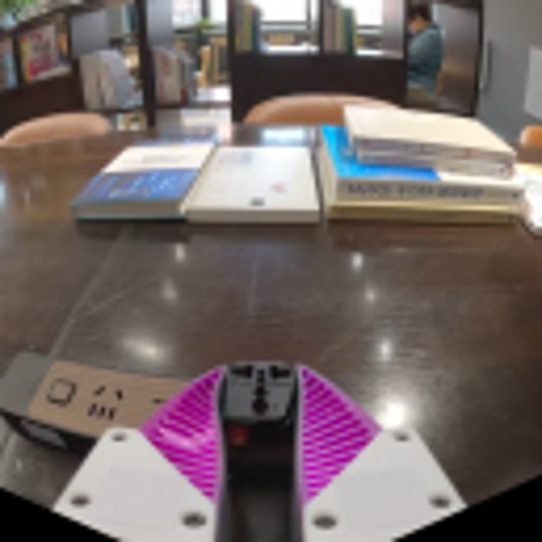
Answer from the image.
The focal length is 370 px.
Next: the surface at (94, 300) or the surface at (86, 409), which is closer to the camera?
Answer:
surface at (86, 409)
What distance is the surface at (212, 216) from the camera at? Report lengths in centimetres. Number only.
Answer:
42.2
Depth estimate for the surface at (350, 233), please. Report lengths in centimetres. Number only.
Answer:
40.1
Range to the surface at (468, 249)? Report lengths in centimetres. Number only.
Answer:
37.2
How far is the surface at (195, 14) from me, looking through this camera? Report lengths in centimetres. Number only.
Answer:
444.9
Depth reading at the surface at (527, 275)? Report lengths in centimetres. Number only.
Answer:
33.2
